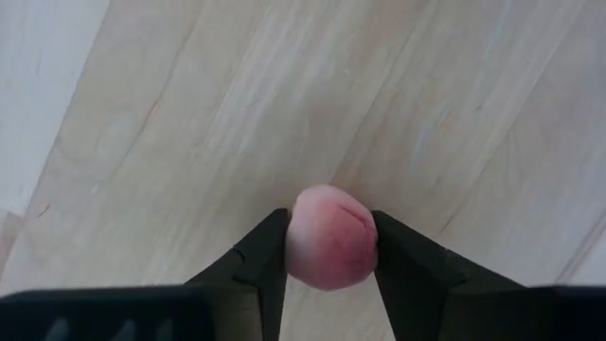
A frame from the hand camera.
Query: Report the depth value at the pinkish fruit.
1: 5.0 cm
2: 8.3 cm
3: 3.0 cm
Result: 2
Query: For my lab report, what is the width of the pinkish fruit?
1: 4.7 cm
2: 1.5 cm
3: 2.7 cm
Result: 3
